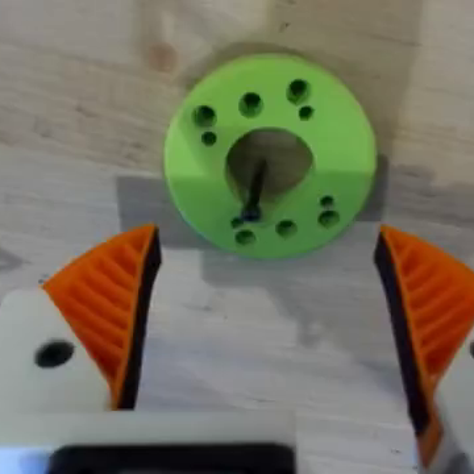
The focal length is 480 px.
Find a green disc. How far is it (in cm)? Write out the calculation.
Location: (302, 104)
Opposite edges: (198, 230), (343, 85)
Size in the image = √((343 − 198)² + (230 − 85)²) = 205 px
True size ≈ 8.7 cm
Distance from the camera = focal length × true size ÷ size in the image = 480 × 8.7 ÷ 205 = 20.4 cm
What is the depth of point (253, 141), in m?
0.21
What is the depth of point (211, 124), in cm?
19.4
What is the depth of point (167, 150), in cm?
19.9
